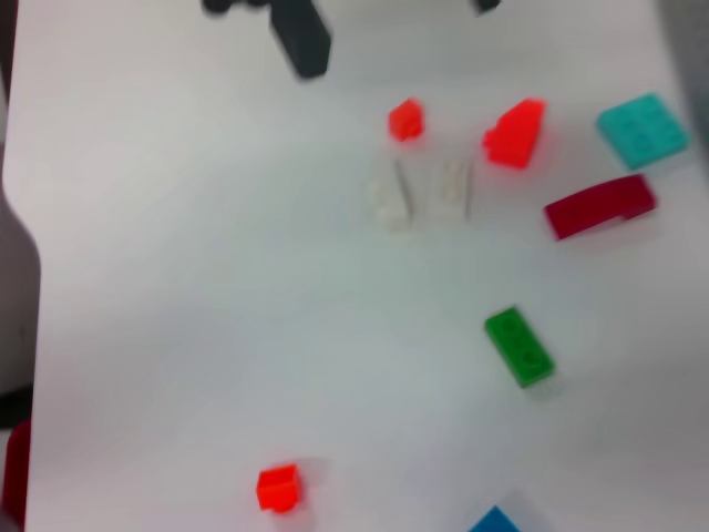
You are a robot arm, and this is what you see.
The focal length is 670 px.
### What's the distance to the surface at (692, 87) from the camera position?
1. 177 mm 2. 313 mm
2

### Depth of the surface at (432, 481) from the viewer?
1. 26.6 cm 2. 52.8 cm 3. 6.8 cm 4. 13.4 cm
1

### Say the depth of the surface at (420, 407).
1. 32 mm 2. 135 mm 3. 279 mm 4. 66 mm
3

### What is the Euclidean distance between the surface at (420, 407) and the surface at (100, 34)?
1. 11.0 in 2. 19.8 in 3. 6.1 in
1

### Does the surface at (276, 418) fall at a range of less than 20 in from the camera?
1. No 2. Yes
2

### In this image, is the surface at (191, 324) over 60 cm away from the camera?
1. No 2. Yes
1

